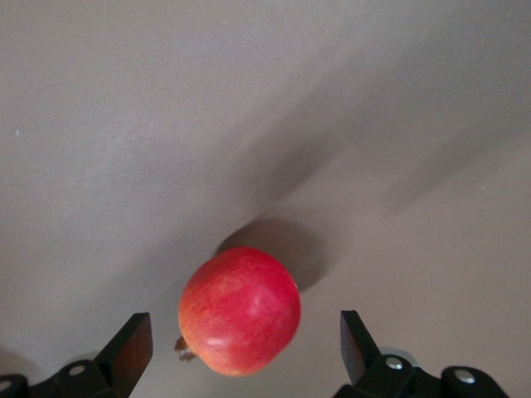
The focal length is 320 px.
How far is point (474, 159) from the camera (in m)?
0.21
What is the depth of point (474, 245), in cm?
23.5
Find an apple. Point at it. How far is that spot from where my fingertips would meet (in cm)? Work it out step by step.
Where the fingertips would meet: at (246, 317), depth ≈ 16.4 cm
Apple: at (239, 310), depth ≈ 17.8 cm
Forward = object depth - fingertip depth = 17.8 - 16.4 = 1.4 cm
Right of the fingertips ≈ -0.5 cm
Down from the fingertips ≈ 0.1 cm
Straight-line distance = √(forward² + right² + down²) = √(1.4² + (-0.5)² + 0.1²) = 1.5 cm
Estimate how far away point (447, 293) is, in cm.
25.1
